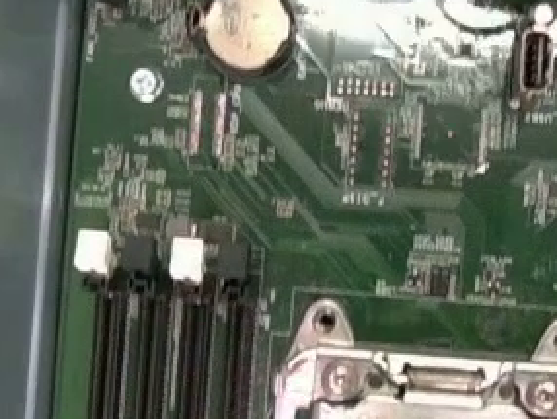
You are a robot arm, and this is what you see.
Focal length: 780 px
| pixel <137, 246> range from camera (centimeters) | 16.9 |
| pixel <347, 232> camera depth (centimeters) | 18.0 |
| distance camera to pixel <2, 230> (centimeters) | 16.4 |
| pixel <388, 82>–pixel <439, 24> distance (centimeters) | 1.8 |
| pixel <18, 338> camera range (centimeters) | 17.4 |
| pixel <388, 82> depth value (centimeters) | 18.2 |
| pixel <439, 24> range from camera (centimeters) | 18.1 |
